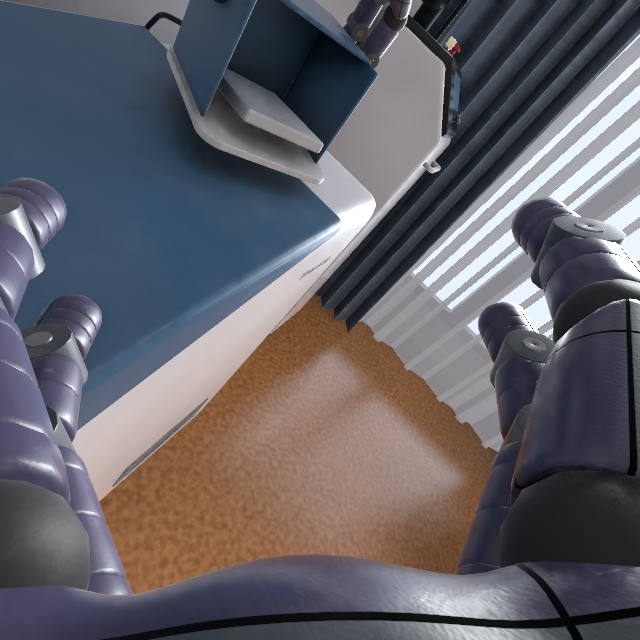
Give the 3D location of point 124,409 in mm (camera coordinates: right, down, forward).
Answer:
(-173, 79, 349)

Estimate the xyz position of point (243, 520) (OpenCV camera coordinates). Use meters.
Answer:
(-0.212, 0.555, 1.091)

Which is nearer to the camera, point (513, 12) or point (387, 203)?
point (387, 203)

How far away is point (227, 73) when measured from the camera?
398 millimetres

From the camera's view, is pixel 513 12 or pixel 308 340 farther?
pixel 308 340

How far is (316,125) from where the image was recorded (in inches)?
17.33

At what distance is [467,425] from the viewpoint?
2192 mm

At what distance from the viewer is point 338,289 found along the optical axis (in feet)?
6.244

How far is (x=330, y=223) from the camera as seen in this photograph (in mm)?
454

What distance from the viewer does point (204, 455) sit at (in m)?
1.142

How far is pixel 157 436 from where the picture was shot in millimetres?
723

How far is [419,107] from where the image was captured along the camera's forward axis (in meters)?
1.027

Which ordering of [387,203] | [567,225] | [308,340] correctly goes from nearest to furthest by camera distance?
1. [567,225]
2. [387,203]
3. [308,340]

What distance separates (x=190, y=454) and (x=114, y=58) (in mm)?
979

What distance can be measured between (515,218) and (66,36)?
0.456m

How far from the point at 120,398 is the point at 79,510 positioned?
0.809 feet

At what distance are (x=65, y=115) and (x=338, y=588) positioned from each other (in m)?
0.395

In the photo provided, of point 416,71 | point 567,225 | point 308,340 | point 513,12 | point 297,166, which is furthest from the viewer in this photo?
point 308,340

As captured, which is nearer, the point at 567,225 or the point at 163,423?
the point at 567,225

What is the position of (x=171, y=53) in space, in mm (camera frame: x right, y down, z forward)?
(-148, -265, 393)

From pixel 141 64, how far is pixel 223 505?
3.372 feet

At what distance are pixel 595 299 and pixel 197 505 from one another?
3.753 feet

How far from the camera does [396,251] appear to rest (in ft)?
5.658
